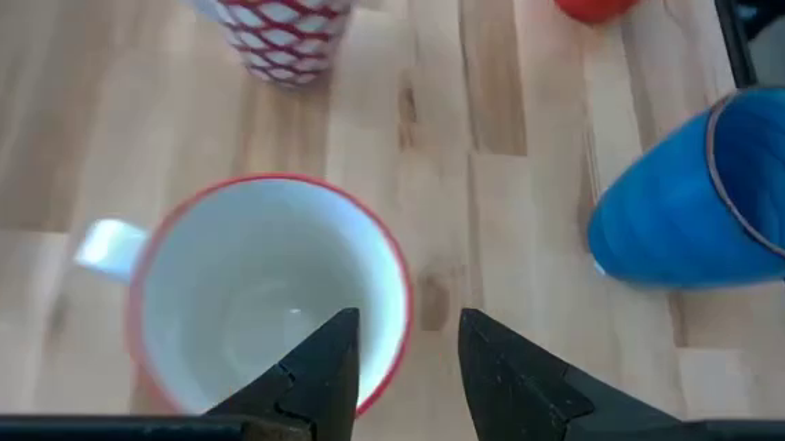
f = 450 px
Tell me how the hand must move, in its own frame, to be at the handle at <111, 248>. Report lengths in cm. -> Left by 9.5 centimetres / up by 0.8 centimetres / forward by 3.6 centimetres.
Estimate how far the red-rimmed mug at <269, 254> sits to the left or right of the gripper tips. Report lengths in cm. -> Left by 5.0 centimetres.
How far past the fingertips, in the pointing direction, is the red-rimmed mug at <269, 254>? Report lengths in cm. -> 5.8 centimetres.
